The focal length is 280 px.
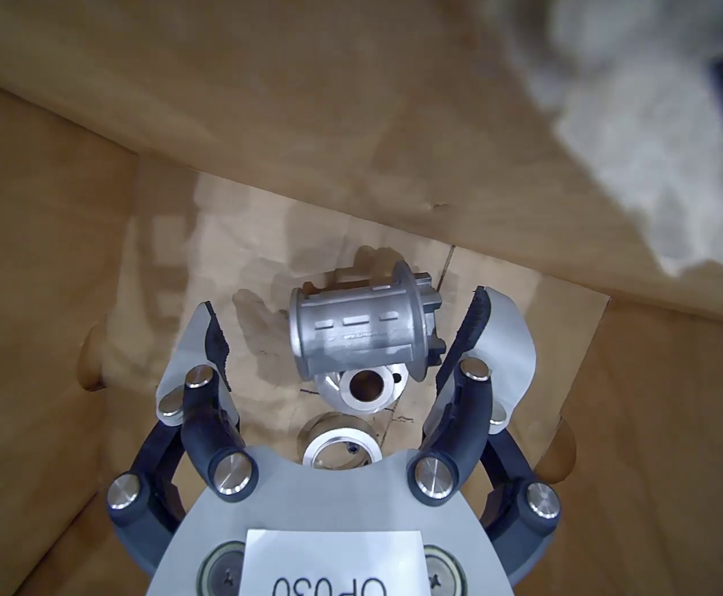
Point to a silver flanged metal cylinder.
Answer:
[354,337]

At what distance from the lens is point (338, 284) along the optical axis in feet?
2.381

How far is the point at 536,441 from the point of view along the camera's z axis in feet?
2.948

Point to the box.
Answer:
(337, 109)

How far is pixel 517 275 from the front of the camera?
2.514ft

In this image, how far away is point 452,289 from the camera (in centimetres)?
74.5

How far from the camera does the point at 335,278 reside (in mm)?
714

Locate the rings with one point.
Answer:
(363, 390)
